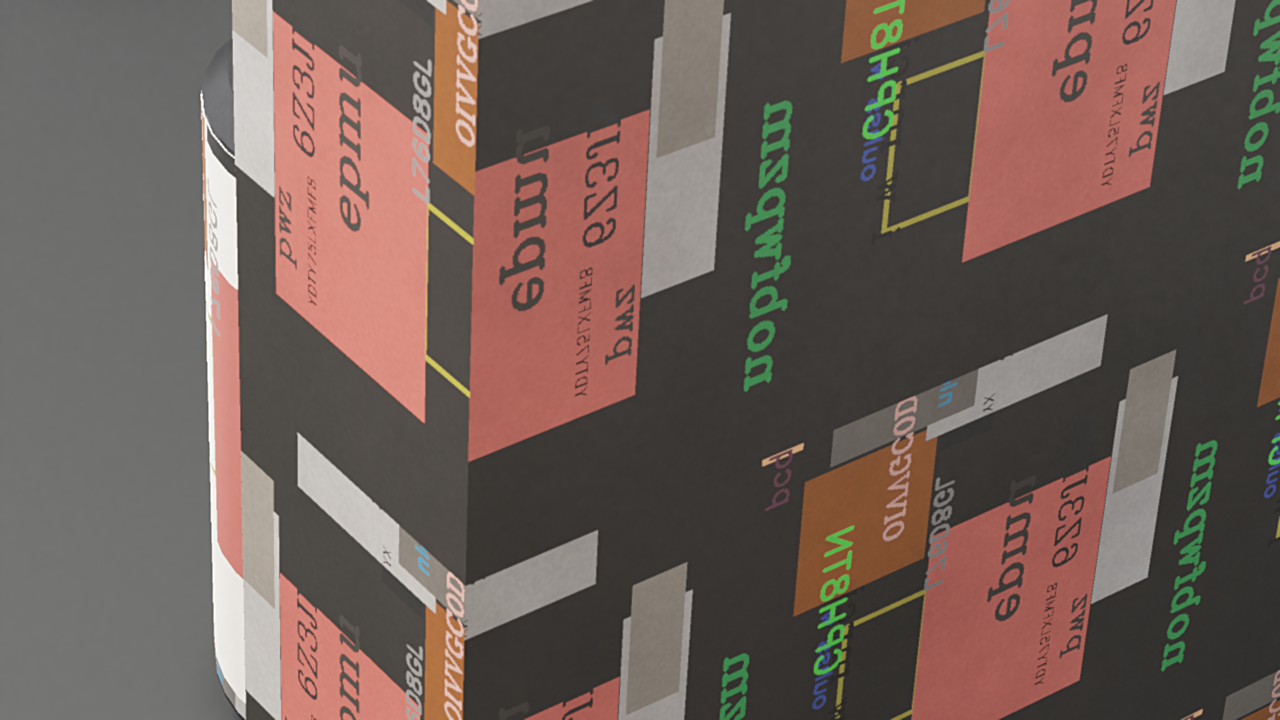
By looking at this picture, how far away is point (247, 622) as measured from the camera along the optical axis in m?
0.544

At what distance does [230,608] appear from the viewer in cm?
64.8

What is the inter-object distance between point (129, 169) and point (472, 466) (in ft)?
1.119

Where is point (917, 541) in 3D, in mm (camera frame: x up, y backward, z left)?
(-25, -541, -39)

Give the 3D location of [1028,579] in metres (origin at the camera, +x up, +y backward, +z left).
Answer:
(-0.032, -0.563, -0.056)

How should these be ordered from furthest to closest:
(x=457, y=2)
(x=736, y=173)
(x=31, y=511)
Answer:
(x=31, y=511), (x=736, y=173), (x=457, y=2)

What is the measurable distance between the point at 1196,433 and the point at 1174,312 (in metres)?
0.026

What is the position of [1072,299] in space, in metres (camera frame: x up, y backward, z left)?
(0.008, -0.536, -0.059)

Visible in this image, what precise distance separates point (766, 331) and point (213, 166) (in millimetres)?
133

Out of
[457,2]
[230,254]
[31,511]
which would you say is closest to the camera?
[457,2]

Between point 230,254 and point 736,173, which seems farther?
point 230,254

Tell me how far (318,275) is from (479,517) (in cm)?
3.8

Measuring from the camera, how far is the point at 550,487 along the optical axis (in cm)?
48.8

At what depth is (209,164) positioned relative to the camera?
0.603 meters

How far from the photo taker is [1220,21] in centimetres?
52.5

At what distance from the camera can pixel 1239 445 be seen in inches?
22.82

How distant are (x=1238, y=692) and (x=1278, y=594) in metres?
0.018

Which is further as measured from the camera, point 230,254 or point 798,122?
point 230,254

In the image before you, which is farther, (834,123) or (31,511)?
(31,511)

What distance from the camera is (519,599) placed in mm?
495

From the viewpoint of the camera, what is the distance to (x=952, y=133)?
50.2 cm

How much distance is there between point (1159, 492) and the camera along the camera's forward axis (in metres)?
0.573

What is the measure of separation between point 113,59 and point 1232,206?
1.158 ft
